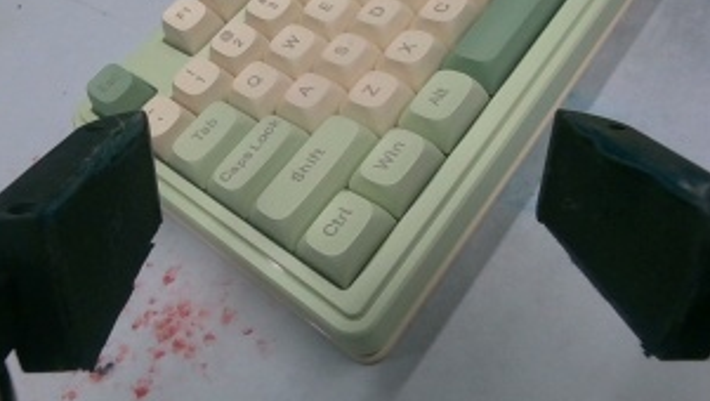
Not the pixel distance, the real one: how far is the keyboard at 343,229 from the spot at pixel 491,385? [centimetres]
5.4
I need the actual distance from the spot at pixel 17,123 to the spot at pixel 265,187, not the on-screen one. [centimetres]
17.1
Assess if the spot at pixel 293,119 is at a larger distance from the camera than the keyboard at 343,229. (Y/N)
Y
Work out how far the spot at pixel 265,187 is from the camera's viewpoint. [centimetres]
14.7
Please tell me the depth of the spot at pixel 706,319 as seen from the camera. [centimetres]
7.6
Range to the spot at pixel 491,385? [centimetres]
13.2
